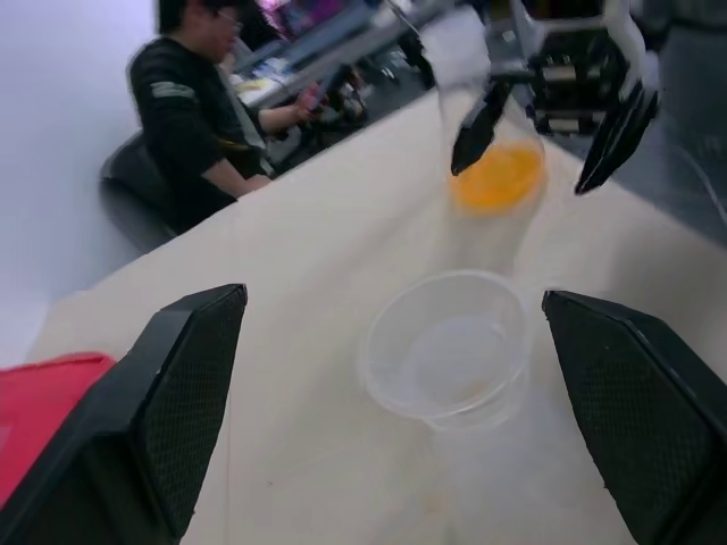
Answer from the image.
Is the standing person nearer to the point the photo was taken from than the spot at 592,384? I can't find the standing person in this picture.
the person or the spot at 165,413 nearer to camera The spot at 165,413.
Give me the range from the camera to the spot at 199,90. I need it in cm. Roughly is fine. 104 cm.
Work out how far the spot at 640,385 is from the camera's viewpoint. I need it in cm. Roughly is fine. 7 cm.
